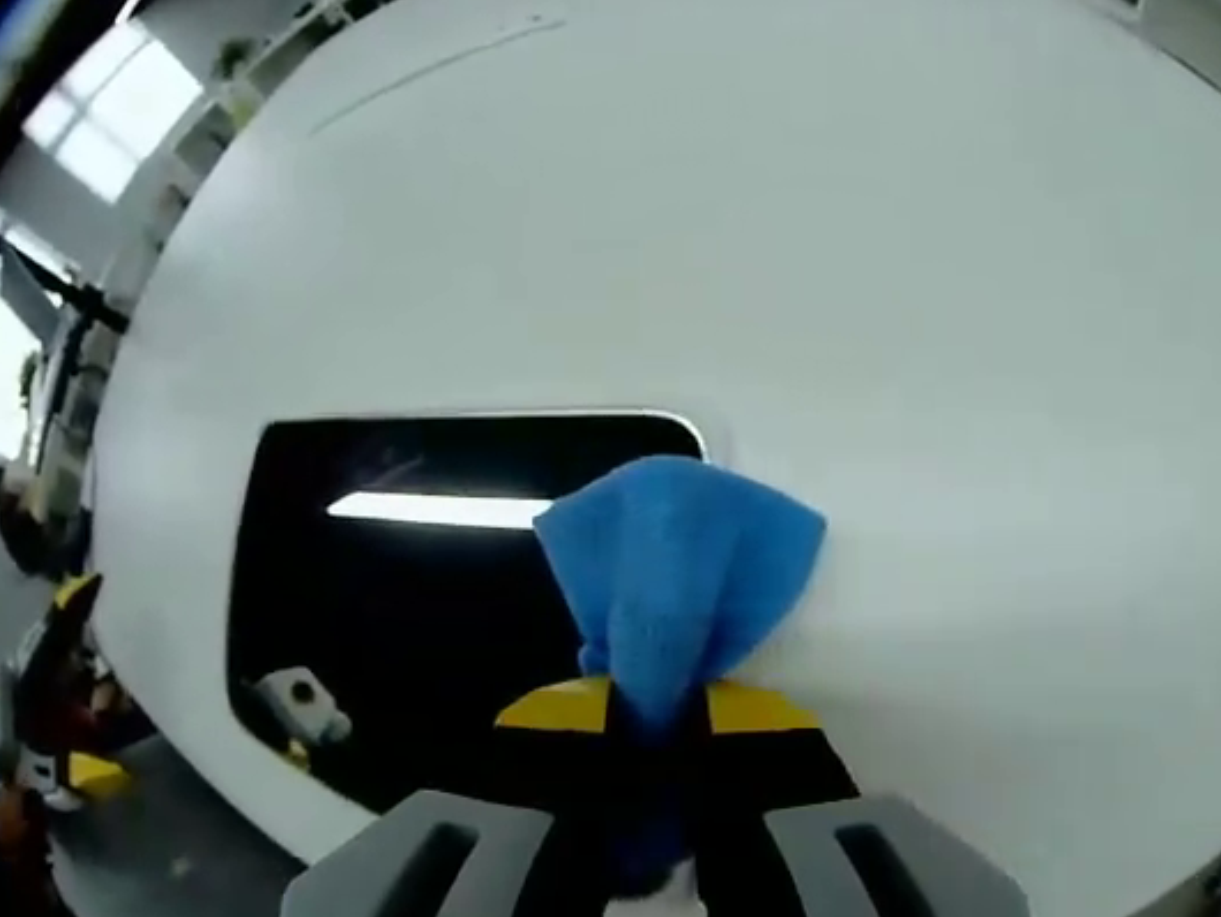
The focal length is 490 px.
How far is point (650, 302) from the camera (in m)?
0.168
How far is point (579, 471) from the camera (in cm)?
15.1
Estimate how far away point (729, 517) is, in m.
0.107
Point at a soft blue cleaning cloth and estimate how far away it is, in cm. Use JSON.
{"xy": [680, 561], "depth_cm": 10.1}
